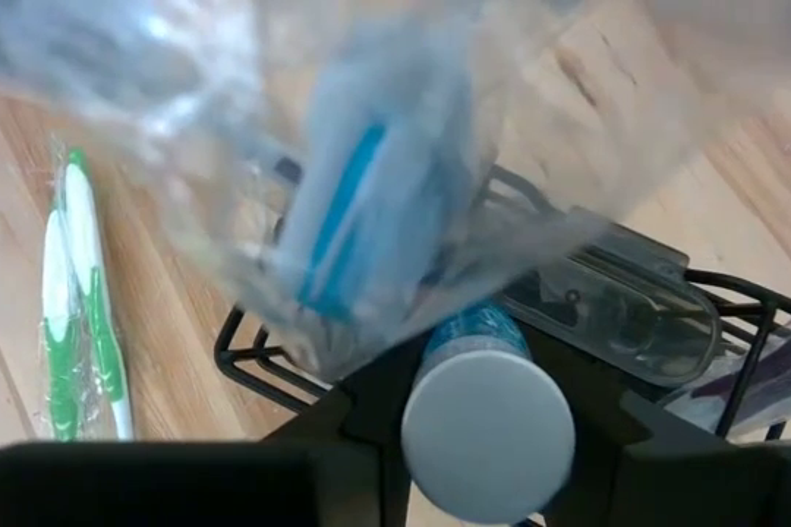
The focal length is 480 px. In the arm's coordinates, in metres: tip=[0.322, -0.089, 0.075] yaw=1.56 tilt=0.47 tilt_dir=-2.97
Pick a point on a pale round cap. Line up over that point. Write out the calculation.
Pale round cap: at (487, 422)
Where the gripper would land: (467, 345)
Gap right in the image ≈ 0.002 m
Gap up in the image ≈ -0.007 m
Image right, in the arm's axes = (cos(yaw), sin(yaw)) = (cos(1.56), sin(1.56)) = (0.011, 1.000)
Image up, in the arm's axes = (-sin(yaw), cos(yaw)) = (-1.000, 0.011)
Move = gap right × image right + gap up × image up = 0.002 × (0.011, 1.000) + (-0.007) × (-1.000, 0.011) = (0.007, 0.002) m
Goal = tip + move = (0.322, -0.089) + (0.007, 0.002) = (0.329, -0.087) m
Distance to move = √(0.007² + 0.002²) = 0.007 m
Lined up before the move (within 0.02 m)? 0.007 < 0.02, so yes
